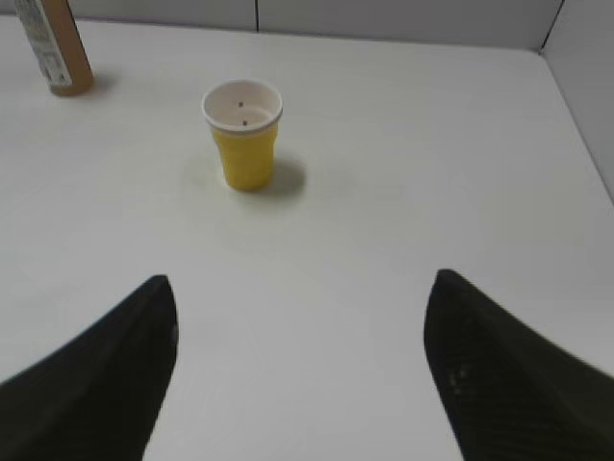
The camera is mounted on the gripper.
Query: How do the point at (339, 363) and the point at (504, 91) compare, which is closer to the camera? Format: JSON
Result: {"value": "point at (339, 363)"}
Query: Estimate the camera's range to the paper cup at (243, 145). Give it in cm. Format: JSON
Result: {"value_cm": 40.6}
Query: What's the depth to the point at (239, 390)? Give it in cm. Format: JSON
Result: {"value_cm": 34.0}
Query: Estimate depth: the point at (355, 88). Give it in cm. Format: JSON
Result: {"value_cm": 56.7}
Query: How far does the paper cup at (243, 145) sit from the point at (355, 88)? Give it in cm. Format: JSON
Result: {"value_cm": 22.1}
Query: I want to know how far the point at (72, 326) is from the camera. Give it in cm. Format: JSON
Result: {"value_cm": 36.8}
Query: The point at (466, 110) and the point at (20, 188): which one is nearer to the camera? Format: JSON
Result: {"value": "point at (20, 188)"}
